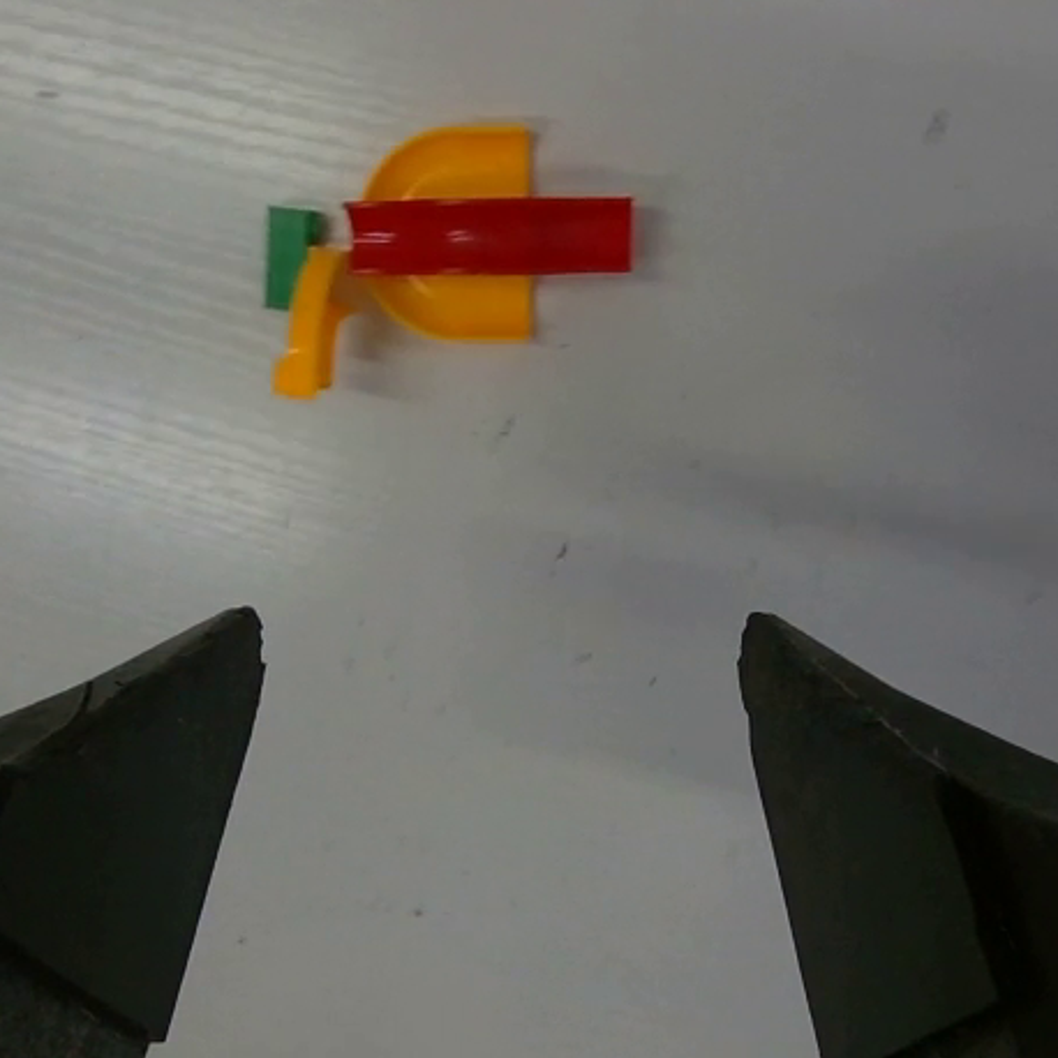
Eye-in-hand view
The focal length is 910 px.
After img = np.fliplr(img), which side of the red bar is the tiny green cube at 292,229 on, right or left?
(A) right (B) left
A
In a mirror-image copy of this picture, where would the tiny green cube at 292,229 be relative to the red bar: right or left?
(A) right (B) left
A
